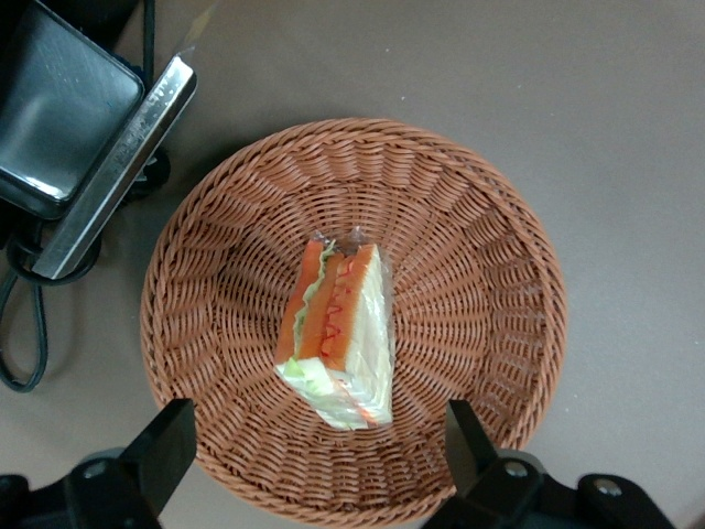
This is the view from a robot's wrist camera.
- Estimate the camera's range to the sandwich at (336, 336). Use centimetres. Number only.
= 22.5
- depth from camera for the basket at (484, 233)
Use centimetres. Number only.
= 30.9
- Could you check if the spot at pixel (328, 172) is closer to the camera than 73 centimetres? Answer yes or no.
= yes
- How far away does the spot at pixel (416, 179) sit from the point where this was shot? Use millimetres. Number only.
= 302
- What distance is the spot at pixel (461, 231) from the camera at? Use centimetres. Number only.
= 32.5
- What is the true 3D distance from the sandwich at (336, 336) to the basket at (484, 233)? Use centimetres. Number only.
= 14.7
